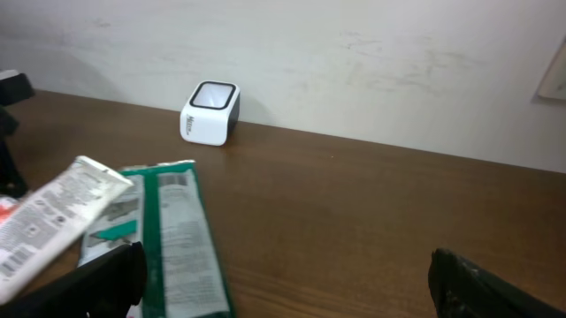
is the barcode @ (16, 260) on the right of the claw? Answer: No.
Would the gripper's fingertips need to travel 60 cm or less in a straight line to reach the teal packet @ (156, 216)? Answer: Yes.
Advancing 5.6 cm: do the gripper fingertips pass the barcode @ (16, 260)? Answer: No.
